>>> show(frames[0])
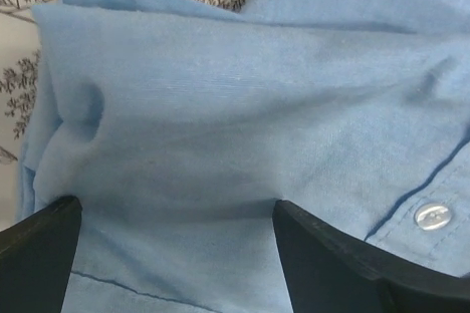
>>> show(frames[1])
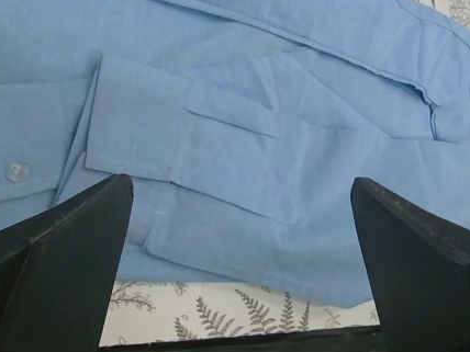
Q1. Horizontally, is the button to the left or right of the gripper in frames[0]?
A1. right

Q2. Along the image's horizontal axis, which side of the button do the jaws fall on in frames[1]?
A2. right

